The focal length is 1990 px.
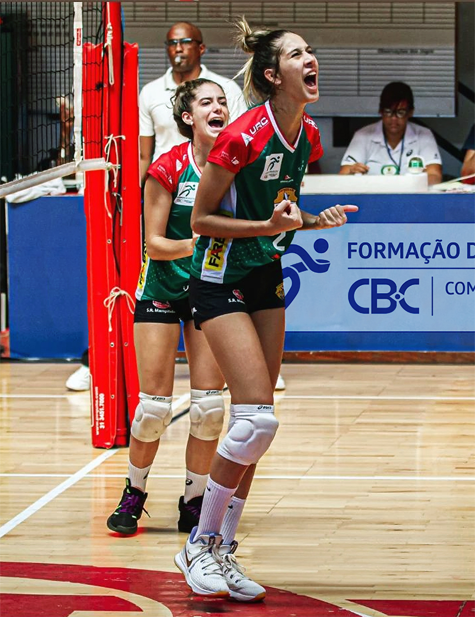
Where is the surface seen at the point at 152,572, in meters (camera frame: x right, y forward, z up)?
(-0.29, 6.91, -0.92)

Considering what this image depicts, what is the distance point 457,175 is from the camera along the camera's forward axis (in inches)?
798

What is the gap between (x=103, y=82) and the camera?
1050cm

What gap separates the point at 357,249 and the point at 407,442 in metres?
4.15

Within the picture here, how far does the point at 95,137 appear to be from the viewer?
35.3 feet

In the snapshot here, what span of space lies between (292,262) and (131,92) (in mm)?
4439

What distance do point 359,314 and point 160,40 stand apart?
21.9 feet

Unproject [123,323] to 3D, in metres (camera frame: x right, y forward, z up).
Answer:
(-0.61, 10.57, -0.08)

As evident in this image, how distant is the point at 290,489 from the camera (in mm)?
9097

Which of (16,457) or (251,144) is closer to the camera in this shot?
(251,144)

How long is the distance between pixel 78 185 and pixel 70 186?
12cm

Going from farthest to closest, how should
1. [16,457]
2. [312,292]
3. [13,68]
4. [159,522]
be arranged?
1. [13,68]
2. [312,292]
3. [16,457]
4. [159,522]

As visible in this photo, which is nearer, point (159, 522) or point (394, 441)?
point (159, 522)

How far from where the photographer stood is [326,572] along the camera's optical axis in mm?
6935

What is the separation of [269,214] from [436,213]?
8.41m

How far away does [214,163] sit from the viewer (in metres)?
6.21

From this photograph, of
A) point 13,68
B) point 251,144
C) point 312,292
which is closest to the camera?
point 251,144

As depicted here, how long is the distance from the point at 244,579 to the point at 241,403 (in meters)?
0.60

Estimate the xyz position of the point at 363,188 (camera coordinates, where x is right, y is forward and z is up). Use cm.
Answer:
(95, 1503, 90)

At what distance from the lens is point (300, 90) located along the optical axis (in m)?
6.24

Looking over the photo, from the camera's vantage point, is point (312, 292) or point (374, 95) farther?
point (374, 95)

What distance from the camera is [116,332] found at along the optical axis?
10.6m

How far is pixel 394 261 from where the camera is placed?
14.6m
